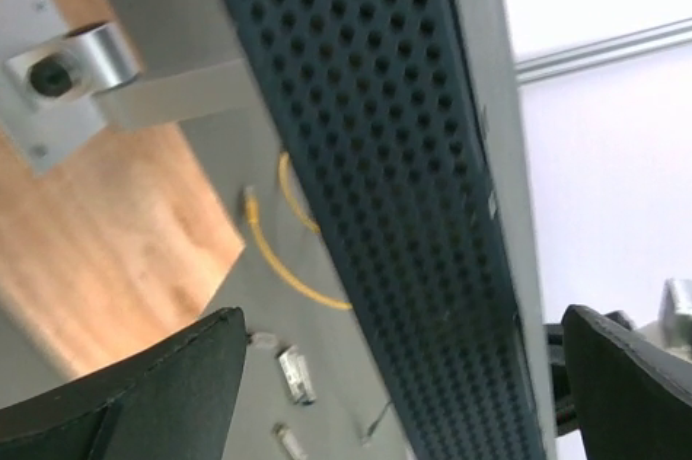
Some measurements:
The wooden board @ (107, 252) is positioned to the gripper's left.
The approach-axis offset between the TCP and the wooden board is 17.4 centimetres.
